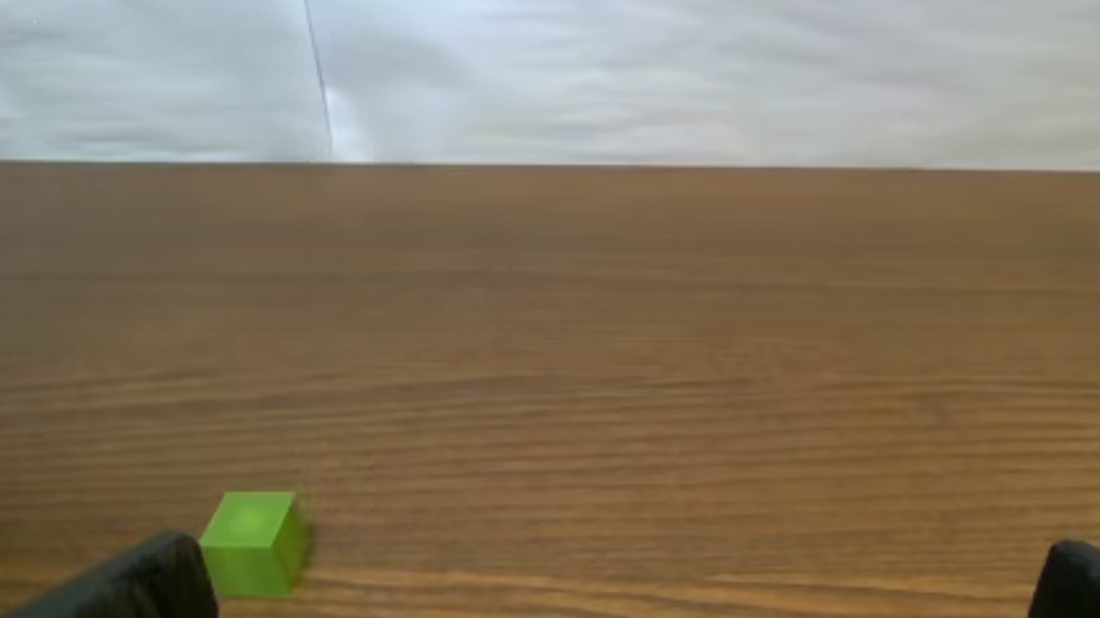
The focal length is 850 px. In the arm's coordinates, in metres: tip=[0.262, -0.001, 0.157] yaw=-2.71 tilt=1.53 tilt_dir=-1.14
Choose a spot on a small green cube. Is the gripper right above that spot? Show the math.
Small green cube: at (256, 539)
Where the gripper would land: below the picture
Gap right in the picture ≈ -0.127 m
Gap up in the picture ≈ 0.138 m
Picture right, in the arm's axes = (cos(yaw), sin(yaw)) = (cos(-2.71), sin(-2.71)) = (-0.908, -0.418)
Picture up, in the arm's axes = (-sin(yaw), cos(yaw)) = (0.418, -0.908)
Move = gap right × picture right + gap up × picture up = -0.127 × (-0.908, -0.418) + 0.138 × (0.418, -0.908) = (0.173, -0.072) m
Target = tip + move = (0.262, -0.001) + (0.173, -0.072) = (0.435, -0.073) m
Length of the move = √(0.173² + (-0.072)²) = 0.187 m
Lined up (within 0.02 m)? 0.187 ≥ 0.02, so no
